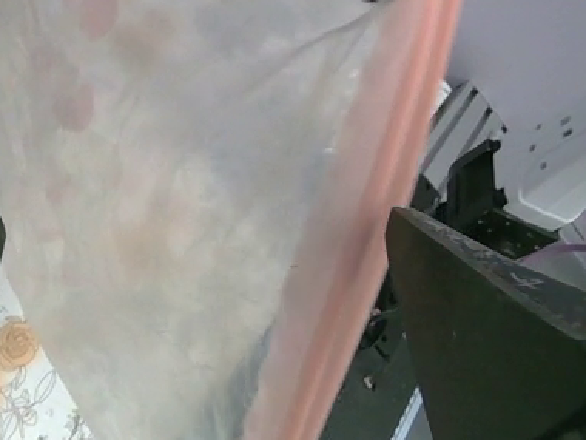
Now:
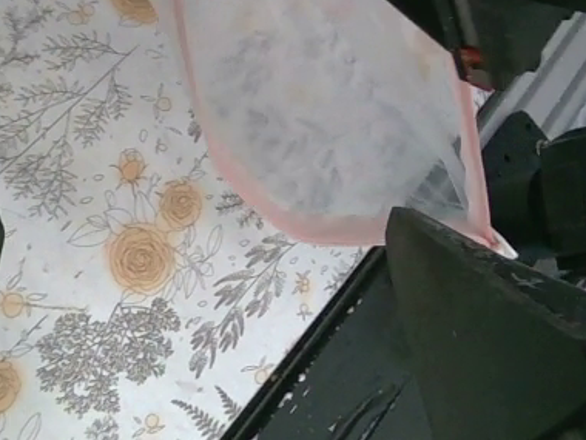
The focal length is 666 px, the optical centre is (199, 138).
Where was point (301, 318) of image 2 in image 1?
[264, 316]
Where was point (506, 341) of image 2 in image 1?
on the gripper
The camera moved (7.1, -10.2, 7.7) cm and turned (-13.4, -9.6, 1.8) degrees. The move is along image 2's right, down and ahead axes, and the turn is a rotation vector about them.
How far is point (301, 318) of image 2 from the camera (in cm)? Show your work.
Same point in image 1: (264, 316)
Lens distortion: small
With the camera's turn undone = (264, 316) rotated by (13.4, 9.6, -1.8) degrees = (379, 155)
Disparity in y = 155 - 318 = -163 px
Pixels from centre = 155 - 138 = 17 px
Depth = (focal length × move down - pixels from centre × move ahead) / disparity = (666 × (-10.2) - 17 × 7.7) / (-163) = (-6793.2 - 130.9) / (-163) = -6924.1 / (-163) = 42.5 cm
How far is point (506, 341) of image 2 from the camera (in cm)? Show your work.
Same point in image 1: it moves with the camera, so can't triangulate
Depth by eye ≈ 9.1 cm
